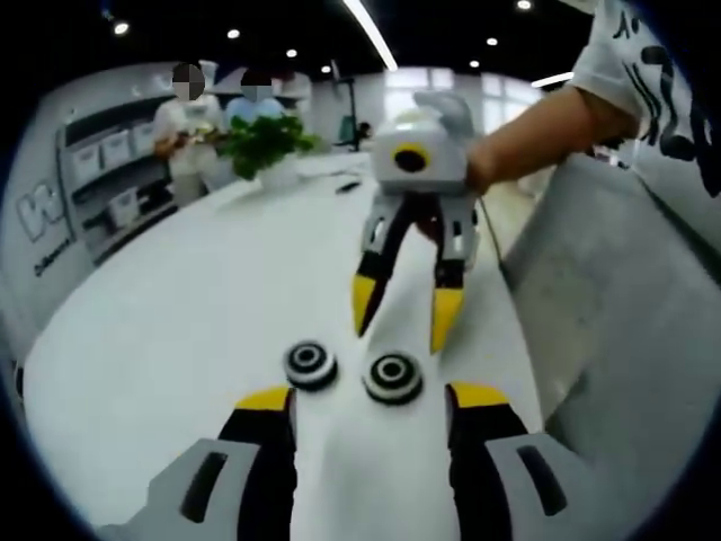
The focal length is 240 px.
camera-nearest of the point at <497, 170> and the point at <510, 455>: the point at <510, 455>
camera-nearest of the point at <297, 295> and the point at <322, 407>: the point at <322, 407>
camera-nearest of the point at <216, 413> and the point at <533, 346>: the point at <216, 413>
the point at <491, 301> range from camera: 9.4 in
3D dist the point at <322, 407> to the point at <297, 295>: 5.6 in
